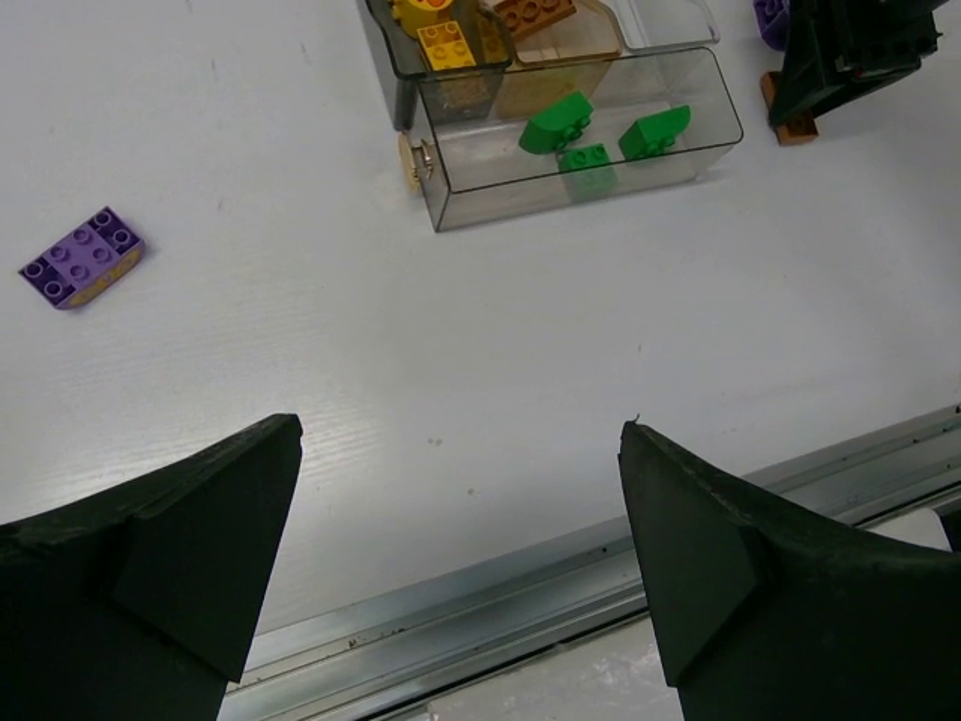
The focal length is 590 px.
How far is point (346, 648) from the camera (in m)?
0.36
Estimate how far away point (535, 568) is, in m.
0.39
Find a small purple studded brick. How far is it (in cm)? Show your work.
Position in the image: (98, 254)
Edges: (43, 294), (128, 230)
Size in the image = √((128 − 43)² + (294 − 230)²) = 106 px
Real size ≈ 6.0 cm
Distance from the camera = focal length × real size / size in the image = 590 × 6.0 / 106 = 33.4 cm
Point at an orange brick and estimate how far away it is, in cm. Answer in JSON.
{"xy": [799, 131], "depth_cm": 49.1}
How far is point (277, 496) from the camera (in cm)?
13.5
